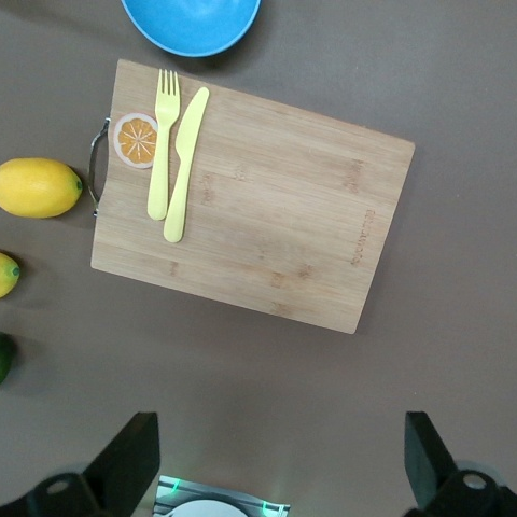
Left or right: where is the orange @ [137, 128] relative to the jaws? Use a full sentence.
From the hand's current position, the orange @ [137, 128] is to the left.
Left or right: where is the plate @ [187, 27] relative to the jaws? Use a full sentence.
From the hand's current position, the plate @ [187, 27] is to the left.
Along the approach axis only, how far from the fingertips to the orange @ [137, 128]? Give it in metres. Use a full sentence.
Measured along the approach axis, the fingertips are short of the orange @ [137, 128] by 0.300 metres.
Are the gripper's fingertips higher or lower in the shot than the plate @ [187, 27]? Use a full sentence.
The gripper's fingertips are lower in the shot.
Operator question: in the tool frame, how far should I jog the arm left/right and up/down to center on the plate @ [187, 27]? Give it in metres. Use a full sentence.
To center the plate @ [187, 27] on the tool axis, the gripper moves 0.113 metres to the left and 0.277 metres up.
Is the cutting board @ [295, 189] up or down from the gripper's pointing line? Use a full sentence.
In the tool frame, pointing straight at the cutting board @ [295, 189] requires the gripper to move up.
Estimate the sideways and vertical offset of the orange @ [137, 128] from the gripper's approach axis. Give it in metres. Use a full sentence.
The alignment correction needed for the orange @ [137, 128] in the gripper's frame is 0.175 metres to the left and 0.181 metres up.
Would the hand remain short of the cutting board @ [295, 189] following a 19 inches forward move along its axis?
No.
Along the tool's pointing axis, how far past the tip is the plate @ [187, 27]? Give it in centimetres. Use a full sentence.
Along the gripper's pointing direction, the plate @ [187, 27] lies ahead of the fingertips by 28.0 centimetres.
